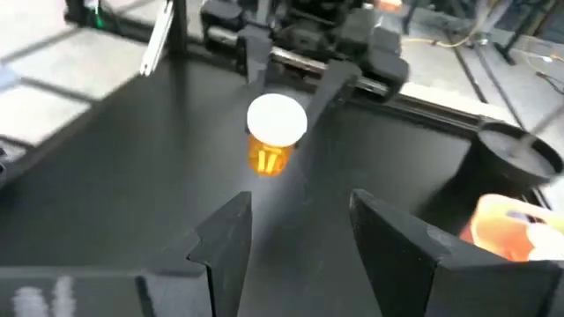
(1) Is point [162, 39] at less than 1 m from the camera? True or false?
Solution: true
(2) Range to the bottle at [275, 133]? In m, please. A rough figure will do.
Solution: roughly 0.21 m
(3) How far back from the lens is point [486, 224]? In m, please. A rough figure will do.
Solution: roughly 0.37 m
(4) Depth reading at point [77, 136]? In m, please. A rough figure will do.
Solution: roughly 0.41 m
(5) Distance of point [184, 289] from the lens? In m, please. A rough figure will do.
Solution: roughly 0.05 m
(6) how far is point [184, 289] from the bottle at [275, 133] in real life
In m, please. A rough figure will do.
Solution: roughly 0.17 m
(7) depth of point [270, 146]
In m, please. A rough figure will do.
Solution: roughly 0.22 m
